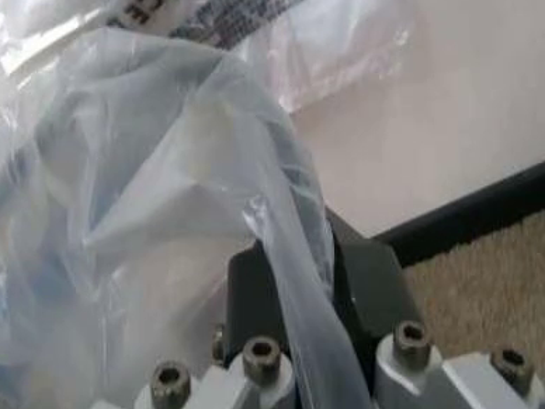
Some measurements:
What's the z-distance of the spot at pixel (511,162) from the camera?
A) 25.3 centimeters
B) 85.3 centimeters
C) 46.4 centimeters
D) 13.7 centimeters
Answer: C) 46.4 centimeters
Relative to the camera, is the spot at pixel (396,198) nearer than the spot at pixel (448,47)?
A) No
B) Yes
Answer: A) No
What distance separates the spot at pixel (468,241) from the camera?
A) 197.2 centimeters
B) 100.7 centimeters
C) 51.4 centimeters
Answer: C) 51.4 centimeters
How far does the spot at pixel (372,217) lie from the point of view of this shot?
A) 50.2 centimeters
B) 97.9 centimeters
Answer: A) 50.2 centimeters
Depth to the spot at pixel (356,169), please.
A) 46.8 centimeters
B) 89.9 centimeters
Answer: A) 46.8 centimeters
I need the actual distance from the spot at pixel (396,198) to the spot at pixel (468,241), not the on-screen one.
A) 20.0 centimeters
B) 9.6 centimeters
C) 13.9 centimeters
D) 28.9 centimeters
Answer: B) 9.6 centimeters
